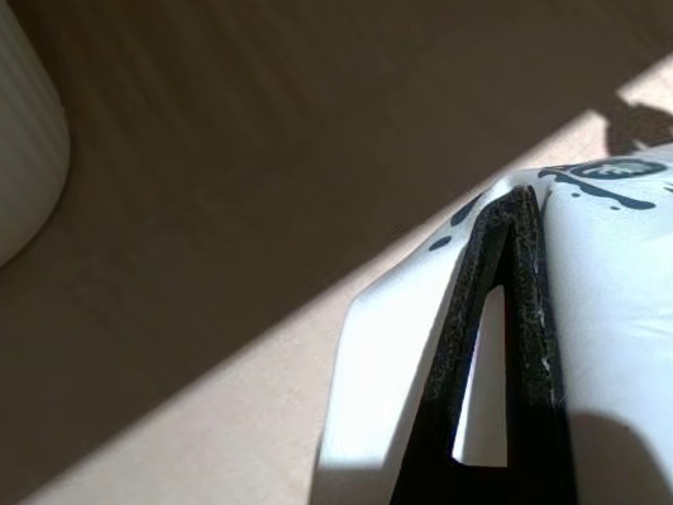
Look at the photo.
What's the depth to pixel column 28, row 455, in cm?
23 cm

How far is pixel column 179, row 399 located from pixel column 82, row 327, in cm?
3 cm

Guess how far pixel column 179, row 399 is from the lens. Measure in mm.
236 mm

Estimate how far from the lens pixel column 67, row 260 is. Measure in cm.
25 cm

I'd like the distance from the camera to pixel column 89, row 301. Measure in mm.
247 mm

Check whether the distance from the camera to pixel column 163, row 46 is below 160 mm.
no

